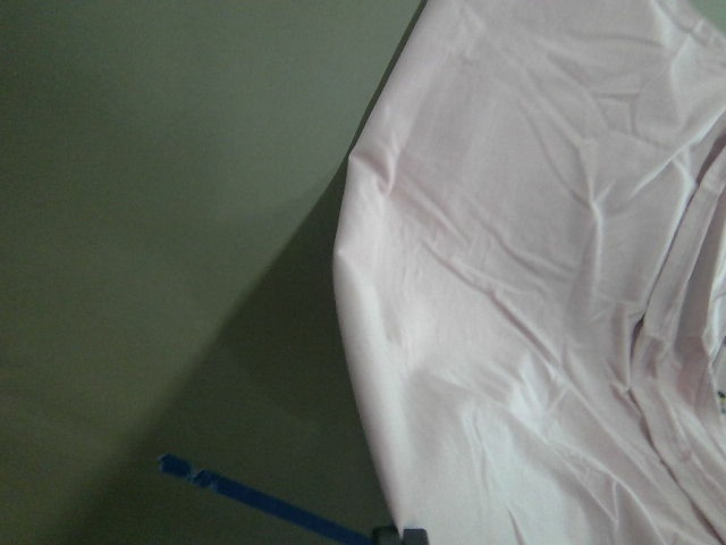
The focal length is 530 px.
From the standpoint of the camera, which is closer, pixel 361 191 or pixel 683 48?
pixel 361 191

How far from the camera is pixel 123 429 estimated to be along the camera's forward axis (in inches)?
12.15

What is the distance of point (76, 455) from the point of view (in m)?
0.300

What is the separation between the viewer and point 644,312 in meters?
0.418

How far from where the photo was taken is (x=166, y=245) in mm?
323

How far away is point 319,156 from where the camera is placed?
1.139 ft

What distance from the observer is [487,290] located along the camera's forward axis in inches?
14.91

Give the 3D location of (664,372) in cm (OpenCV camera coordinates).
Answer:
(24.2, 7.9, 42.5)

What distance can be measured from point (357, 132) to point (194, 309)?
15.7 cm

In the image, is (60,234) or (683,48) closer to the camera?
(60,234)

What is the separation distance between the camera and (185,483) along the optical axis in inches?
12.46

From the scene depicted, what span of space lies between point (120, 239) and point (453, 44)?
259 mm

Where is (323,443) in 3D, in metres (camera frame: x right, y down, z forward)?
(-0.025, 0.107, 0.337)

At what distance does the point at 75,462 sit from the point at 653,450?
408 mm

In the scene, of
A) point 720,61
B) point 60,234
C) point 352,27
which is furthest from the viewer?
point 720,61

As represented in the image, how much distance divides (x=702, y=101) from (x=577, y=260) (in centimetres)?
18.8

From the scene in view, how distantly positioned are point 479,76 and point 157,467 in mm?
336

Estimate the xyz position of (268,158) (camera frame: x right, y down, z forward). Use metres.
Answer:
(-0.061, -0.076, 0.340)

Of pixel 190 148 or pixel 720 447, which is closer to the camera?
pixel 190 148

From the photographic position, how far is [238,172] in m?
0.336

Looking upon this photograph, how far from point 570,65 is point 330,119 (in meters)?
0.198

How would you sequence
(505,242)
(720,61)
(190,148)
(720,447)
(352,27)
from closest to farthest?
(190,148) < (352,27) < (505,242) < (720,447) < (720,61)

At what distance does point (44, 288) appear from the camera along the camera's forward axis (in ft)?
0.986
